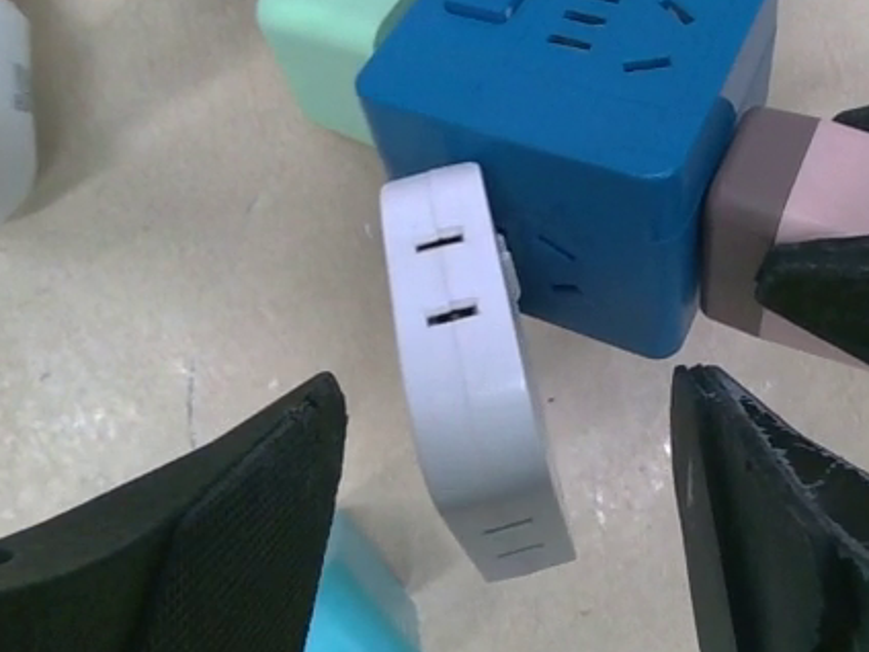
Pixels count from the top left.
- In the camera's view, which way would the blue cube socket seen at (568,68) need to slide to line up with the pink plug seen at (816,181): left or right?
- right
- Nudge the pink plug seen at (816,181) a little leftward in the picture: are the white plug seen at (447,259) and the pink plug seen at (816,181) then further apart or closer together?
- closer together
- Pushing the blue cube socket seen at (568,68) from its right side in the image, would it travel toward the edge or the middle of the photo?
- the middle
